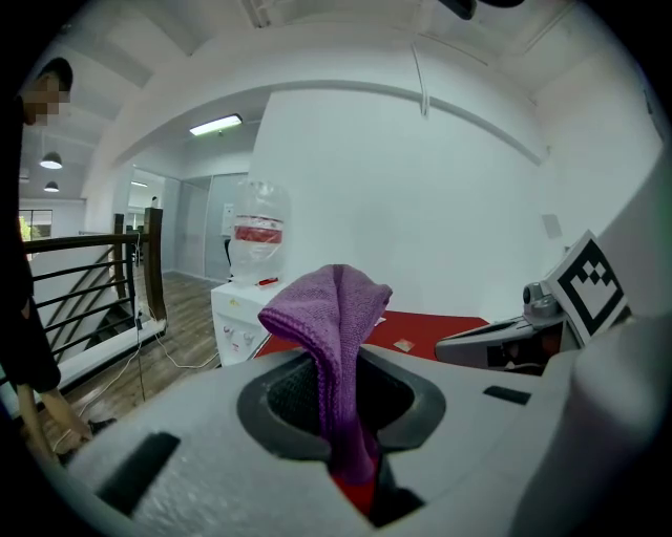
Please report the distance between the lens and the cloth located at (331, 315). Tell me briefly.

9.5 centimetres, roughly.

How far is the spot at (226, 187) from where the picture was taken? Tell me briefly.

Somewhere near 292.0 centimetres.

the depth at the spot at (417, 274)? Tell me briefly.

Roughly 82.2 centimetres.

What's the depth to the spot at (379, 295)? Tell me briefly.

Its depth is about 10.9 centimetres.

